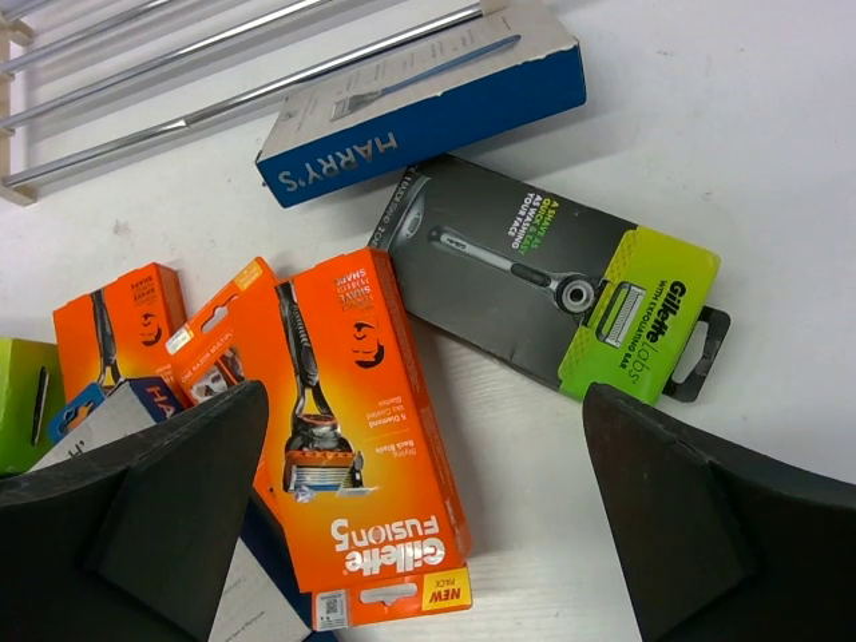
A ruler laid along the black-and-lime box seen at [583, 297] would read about 202 mm.
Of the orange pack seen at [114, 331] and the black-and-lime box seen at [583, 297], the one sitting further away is the orange pack.
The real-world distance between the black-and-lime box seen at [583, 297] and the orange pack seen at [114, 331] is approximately 337 mm.
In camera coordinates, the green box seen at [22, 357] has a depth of 384 mm.
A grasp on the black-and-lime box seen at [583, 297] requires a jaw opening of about 96 mm.
